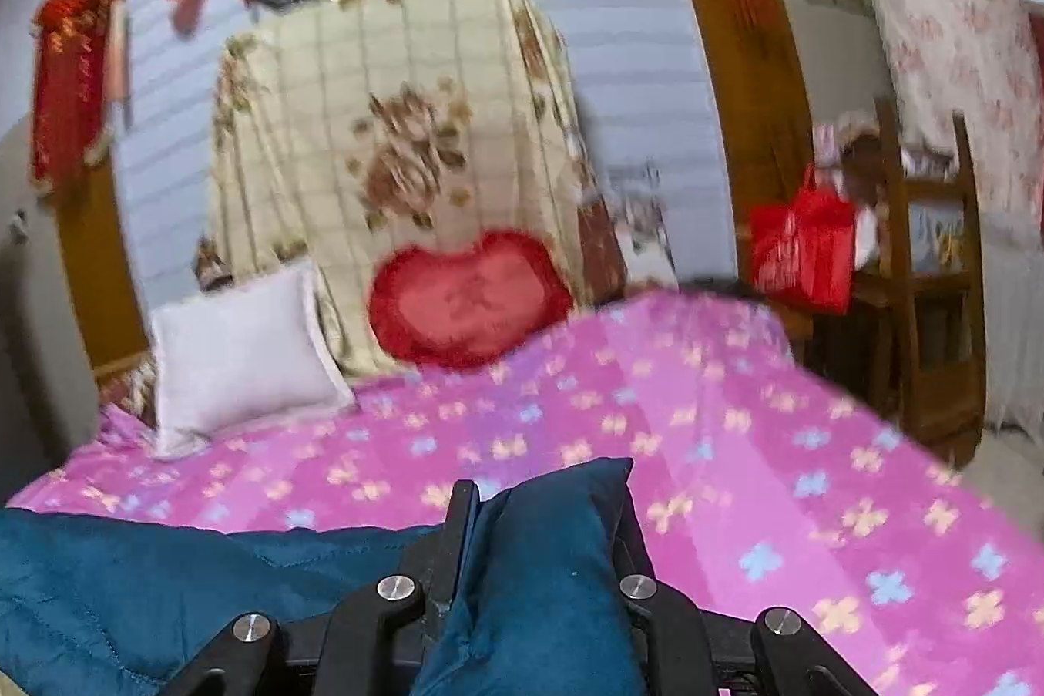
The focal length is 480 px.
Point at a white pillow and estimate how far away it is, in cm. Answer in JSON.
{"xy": [240, 352], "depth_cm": 84.5}
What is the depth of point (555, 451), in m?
0.57
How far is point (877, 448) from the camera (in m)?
0.41
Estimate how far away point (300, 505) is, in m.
0.54
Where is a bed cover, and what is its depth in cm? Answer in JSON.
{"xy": [810, 483], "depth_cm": 39.4}
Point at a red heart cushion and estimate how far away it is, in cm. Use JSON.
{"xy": [463, 306], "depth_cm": 104.0}
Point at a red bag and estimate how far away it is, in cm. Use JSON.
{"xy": [802, 252], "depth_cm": 91.9}
